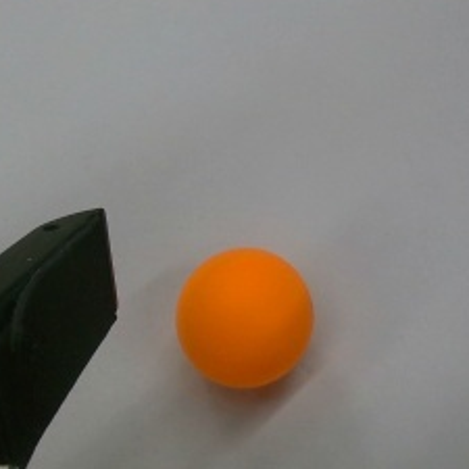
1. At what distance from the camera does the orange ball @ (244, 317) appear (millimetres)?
121 mm
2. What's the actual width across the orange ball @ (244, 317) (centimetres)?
3.8 cm
